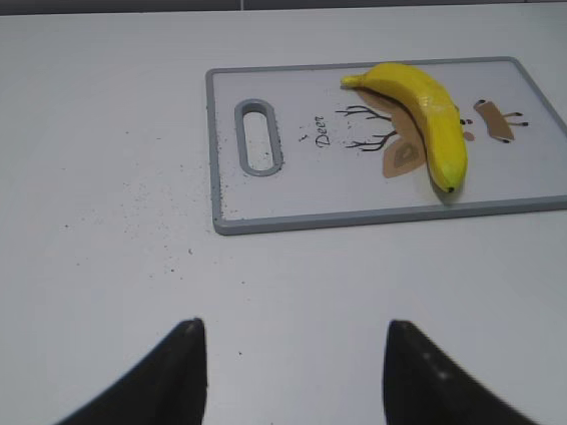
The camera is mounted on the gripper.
how far away is the banana from the gripper's fingertips in x, y and z? use cm and camera axes x right, y down, z forward, measuring from the fingertips. Answer: (11.5, -17.8, 37.9)
